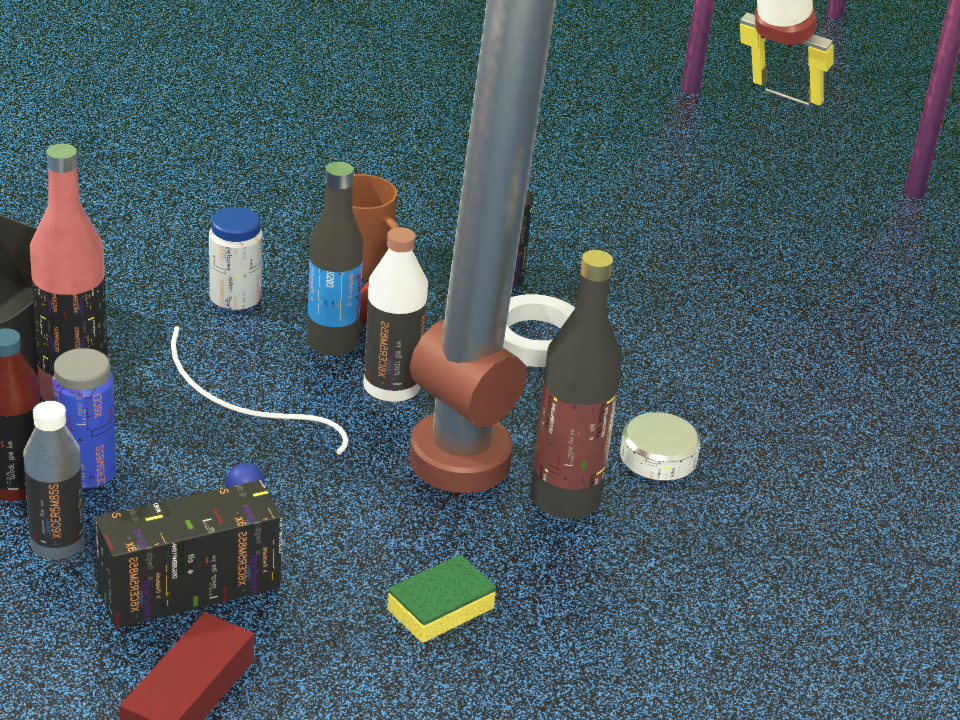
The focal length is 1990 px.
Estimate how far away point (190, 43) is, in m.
2.876
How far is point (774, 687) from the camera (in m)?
1.902
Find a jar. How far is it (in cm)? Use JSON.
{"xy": [88, 410], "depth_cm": 199.4}
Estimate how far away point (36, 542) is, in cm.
196.3
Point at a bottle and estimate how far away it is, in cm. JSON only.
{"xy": [66, 272], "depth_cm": 206.3}
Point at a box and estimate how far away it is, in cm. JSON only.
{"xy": [188, 553], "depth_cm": 188.1}
